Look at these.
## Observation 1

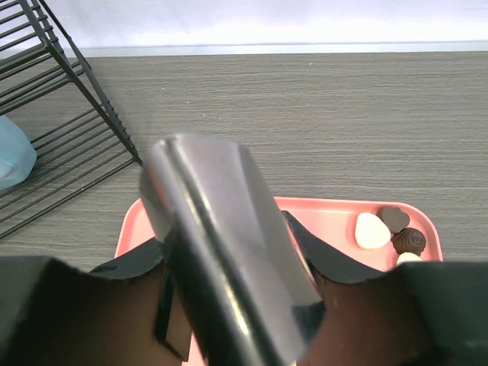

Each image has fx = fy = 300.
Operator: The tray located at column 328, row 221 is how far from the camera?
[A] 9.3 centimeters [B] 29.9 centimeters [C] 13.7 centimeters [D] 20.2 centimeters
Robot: [B]
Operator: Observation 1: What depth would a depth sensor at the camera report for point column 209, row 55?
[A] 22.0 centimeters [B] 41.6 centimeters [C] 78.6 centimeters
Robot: [B]
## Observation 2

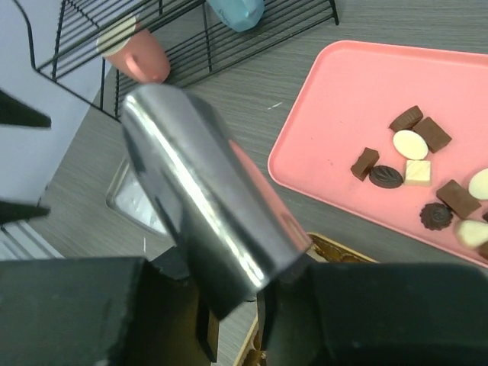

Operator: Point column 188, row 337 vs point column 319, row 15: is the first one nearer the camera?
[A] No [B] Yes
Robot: [B]
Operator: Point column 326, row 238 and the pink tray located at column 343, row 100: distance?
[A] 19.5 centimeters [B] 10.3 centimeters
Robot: [A]
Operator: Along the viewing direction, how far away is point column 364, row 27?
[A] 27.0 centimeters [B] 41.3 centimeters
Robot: [B]
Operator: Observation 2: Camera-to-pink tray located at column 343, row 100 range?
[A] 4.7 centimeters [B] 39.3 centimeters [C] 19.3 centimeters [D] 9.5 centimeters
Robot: [B]
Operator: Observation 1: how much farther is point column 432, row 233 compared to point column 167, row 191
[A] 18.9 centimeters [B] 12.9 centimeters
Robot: [A]
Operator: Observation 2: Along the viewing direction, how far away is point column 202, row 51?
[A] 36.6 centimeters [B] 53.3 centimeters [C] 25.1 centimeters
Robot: [B]
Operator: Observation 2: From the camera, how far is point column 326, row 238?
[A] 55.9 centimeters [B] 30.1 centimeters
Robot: [B]
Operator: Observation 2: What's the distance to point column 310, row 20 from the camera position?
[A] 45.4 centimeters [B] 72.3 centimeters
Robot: [A]
